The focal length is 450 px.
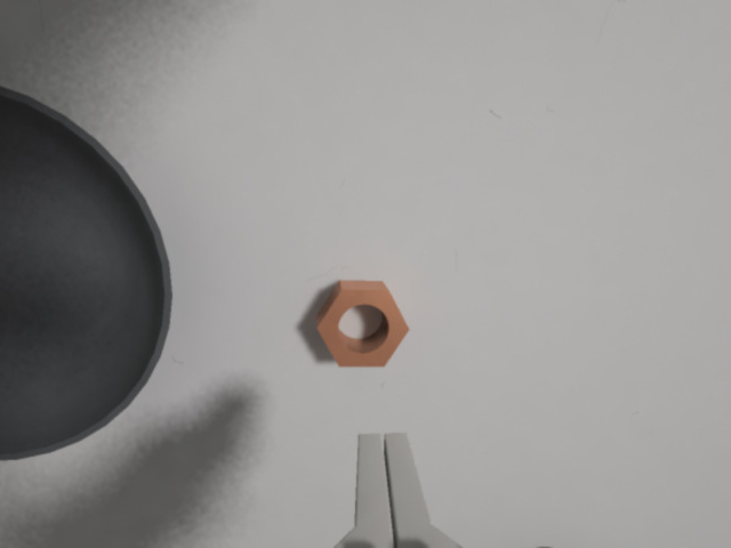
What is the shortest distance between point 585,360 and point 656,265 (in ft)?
0.208

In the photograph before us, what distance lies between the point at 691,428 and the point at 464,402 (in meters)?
0.141

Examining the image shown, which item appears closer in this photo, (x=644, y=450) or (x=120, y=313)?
(x=120, y=313)

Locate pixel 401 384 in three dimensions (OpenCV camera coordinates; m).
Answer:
(0.019, 0.060, 0.246)

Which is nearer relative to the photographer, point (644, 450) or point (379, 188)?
point (379, 188)

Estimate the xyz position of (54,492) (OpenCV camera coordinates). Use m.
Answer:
(-0.166, 0.116, 0.234)

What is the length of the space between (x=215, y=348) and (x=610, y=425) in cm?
22.8

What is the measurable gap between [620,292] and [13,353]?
311 mm

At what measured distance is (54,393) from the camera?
20.6 cm

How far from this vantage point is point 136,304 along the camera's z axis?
0.207m

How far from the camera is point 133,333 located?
20.6 centimetres

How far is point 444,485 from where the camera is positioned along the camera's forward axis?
26.2cm

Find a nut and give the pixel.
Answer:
[367,346]

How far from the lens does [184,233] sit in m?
0.215

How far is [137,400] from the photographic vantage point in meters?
0.230

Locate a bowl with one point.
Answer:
(1, 273)

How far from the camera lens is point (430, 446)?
10.07 inches

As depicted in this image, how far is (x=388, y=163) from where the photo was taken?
0.723 ft
